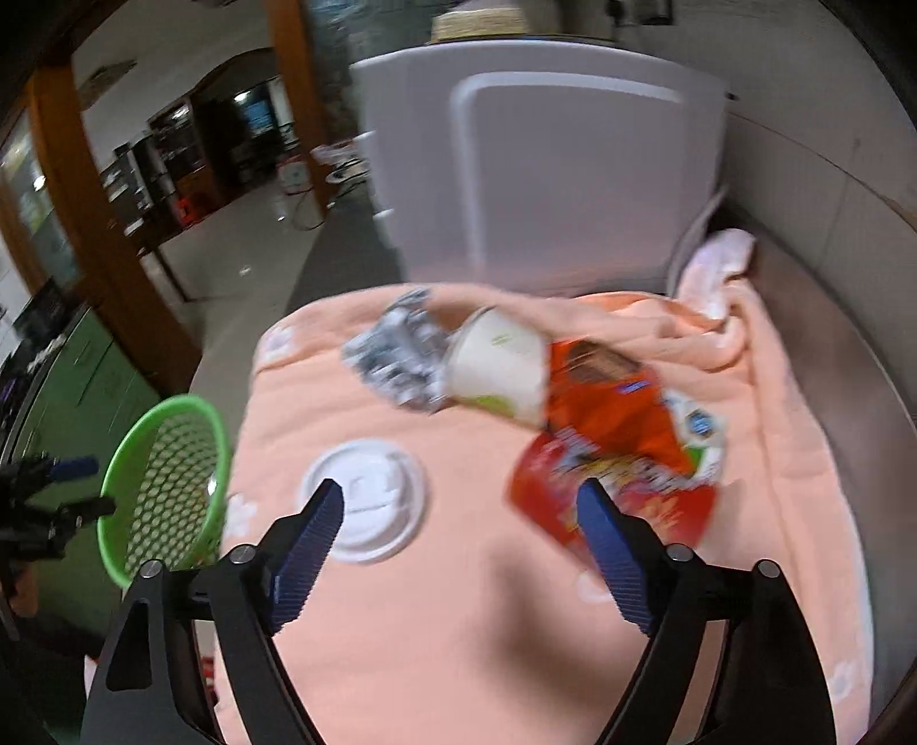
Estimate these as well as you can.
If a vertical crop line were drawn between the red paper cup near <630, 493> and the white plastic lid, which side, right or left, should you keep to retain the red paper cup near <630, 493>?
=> Right.
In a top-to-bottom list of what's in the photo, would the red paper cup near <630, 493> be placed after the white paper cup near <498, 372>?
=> Yes.
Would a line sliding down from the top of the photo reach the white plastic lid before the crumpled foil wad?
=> No.
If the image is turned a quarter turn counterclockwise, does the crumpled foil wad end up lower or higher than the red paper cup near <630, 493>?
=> Lower.
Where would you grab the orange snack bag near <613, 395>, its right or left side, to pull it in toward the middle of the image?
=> Left.
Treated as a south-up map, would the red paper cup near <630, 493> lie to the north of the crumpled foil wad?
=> Yes.
